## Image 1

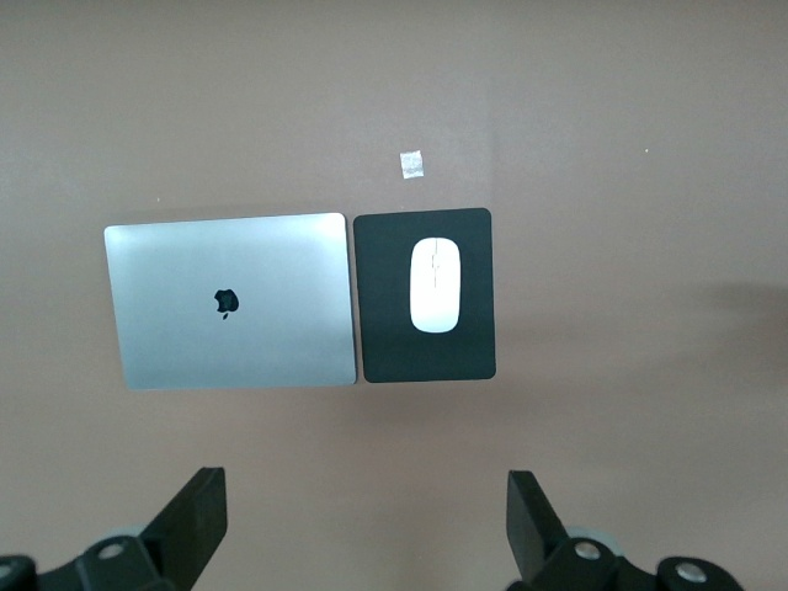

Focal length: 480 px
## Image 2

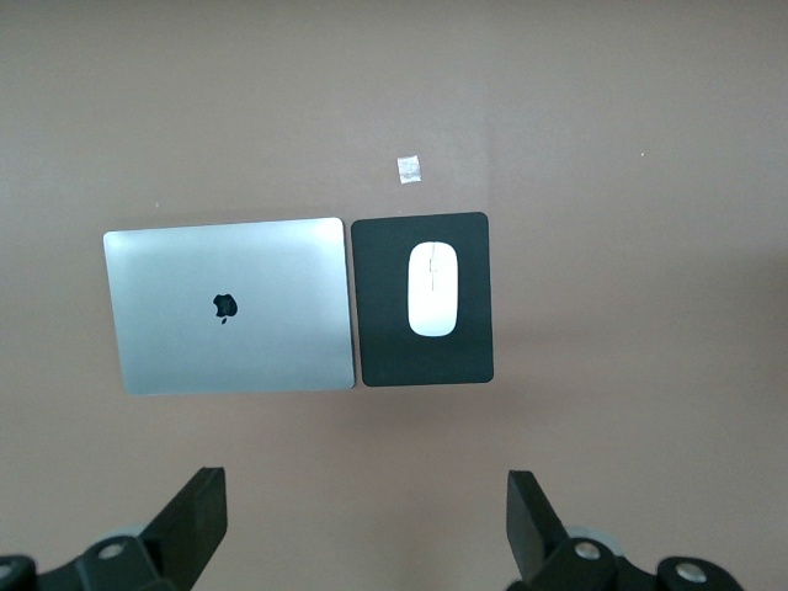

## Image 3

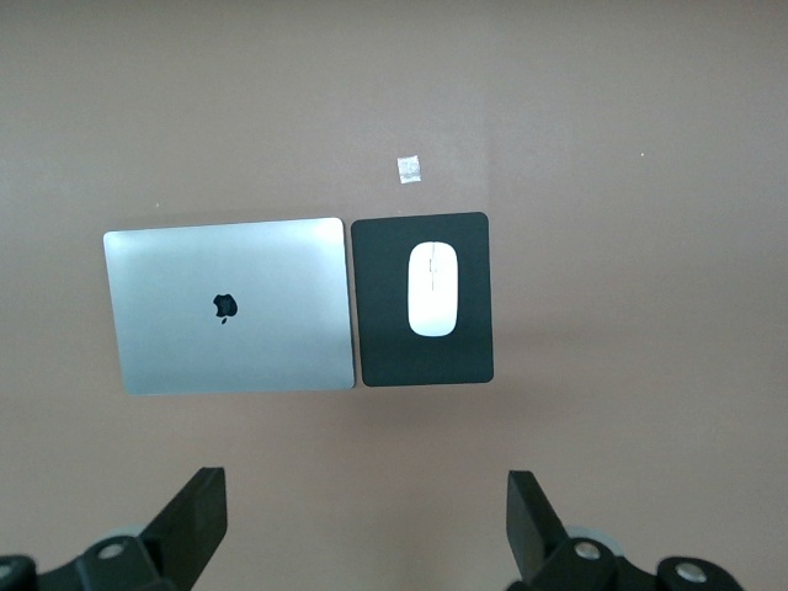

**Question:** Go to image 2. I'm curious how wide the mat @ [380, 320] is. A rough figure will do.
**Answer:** 16 centimetres

